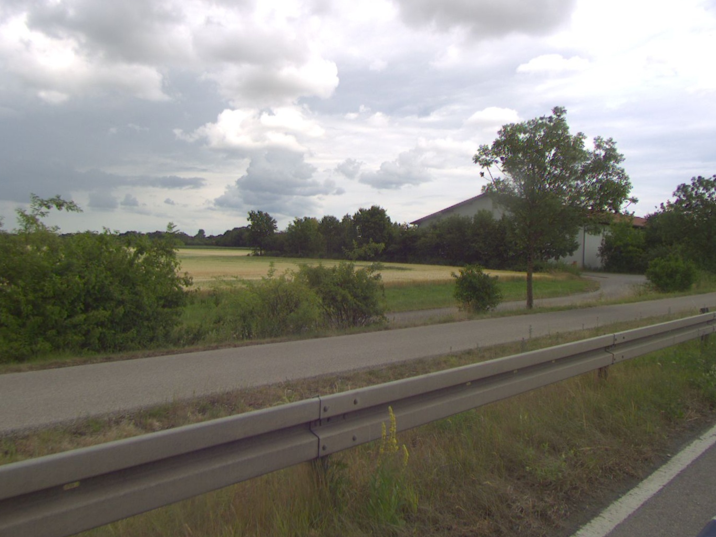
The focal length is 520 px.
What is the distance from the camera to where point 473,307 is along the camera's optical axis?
16727 millimetres

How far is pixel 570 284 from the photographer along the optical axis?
3943 cm

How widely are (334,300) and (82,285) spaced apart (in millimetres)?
5990

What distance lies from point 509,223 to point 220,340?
490 inches

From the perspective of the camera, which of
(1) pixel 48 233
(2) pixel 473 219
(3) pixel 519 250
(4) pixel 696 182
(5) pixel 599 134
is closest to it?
(1) pixel 48 233

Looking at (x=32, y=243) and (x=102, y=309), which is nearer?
(x=32, y=243)

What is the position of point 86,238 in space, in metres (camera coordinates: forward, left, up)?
(8.78, 4.77, 0.51)

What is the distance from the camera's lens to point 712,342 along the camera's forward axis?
7.91 metres

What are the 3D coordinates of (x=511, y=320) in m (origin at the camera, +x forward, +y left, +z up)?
(13.96, -3.95, -1.29)

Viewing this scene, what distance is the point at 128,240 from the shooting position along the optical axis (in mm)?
8823

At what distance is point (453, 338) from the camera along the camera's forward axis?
10.4m

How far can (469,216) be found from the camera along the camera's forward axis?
6300 cm

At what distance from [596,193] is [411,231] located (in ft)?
160

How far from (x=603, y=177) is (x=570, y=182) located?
95.0 inches

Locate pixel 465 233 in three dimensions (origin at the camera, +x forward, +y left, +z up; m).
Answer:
(62.81, -12.61, 4.01)

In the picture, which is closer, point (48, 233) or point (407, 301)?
point (48, 233)

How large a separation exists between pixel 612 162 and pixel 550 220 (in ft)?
8.81

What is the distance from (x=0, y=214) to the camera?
322 inches

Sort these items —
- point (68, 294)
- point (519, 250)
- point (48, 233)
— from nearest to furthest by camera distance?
1. point (68, 294)
2. point (48, 233)
3. point (519, 250)

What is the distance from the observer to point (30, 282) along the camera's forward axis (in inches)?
308

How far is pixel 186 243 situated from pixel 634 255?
204ft

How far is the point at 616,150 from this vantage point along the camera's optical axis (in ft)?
58.4

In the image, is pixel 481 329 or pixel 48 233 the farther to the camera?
pixel 481 329
